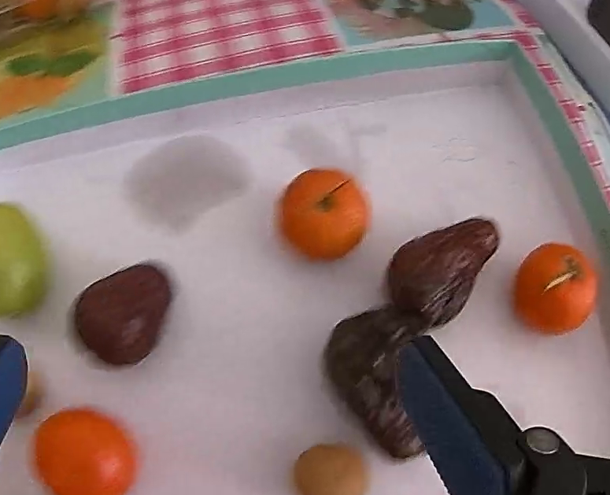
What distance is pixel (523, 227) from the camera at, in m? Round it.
0.21 m

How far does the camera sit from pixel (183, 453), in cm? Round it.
17 cm

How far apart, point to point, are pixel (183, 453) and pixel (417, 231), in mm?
131 mm

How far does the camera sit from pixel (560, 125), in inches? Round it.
8 in

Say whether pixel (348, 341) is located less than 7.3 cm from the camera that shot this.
No

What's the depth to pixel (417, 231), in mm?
206 mm

